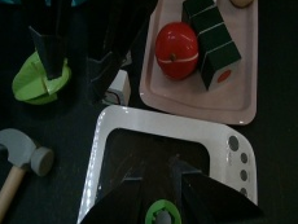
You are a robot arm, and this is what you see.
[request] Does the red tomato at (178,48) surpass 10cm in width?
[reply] No
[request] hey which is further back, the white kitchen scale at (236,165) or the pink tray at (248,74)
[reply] pink tray
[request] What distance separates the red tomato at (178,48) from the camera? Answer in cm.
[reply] 24
